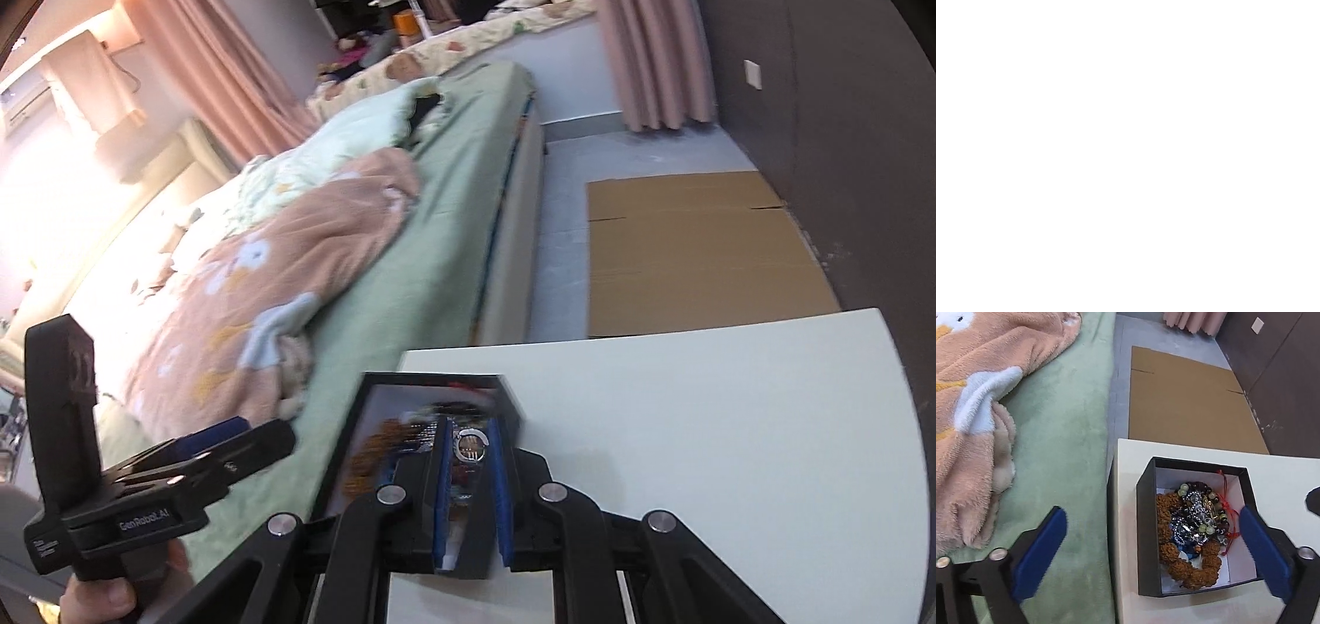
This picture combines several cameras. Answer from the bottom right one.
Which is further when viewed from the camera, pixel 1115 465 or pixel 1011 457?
pixel 1115 465

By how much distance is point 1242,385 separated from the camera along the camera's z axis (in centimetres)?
118.8

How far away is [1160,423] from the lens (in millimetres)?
920

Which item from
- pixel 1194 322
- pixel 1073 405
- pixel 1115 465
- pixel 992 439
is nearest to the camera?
pixel 992 439

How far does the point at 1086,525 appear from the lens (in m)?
0.221

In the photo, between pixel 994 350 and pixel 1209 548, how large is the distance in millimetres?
343

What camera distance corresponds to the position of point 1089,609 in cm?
17.8

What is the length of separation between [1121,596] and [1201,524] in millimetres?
102

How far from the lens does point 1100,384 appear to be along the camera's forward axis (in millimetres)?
334

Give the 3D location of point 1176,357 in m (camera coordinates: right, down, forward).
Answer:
(0.285, -0.667, 1.222)

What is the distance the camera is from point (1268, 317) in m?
0.883

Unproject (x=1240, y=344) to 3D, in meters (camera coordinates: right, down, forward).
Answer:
(0.730, -0.807, 1.181)

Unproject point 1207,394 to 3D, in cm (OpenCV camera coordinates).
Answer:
(41.5, -38.6, 109.0)

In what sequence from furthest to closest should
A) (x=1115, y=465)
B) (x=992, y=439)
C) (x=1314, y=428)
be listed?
(x=1314, y=428), (x=1115, y=465), (x=992, y=439)

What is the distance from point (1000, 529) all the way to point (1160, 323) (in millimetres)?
1730

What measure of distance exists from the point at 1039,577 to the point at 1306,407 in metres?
1.061

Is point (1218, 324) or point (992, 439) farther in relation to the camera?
point (1218, 324)

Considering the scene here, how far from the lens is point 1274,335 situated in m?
0.863

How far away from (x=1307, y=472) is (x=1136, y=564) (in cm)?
34.6

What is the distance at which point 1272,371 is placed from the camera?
3.020ft

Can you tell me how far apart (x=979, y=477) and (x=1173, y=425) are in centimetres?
84.5

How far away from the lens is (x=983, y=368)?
8.13 inches

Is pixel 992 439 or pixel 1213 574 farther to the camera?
pixel 992 439
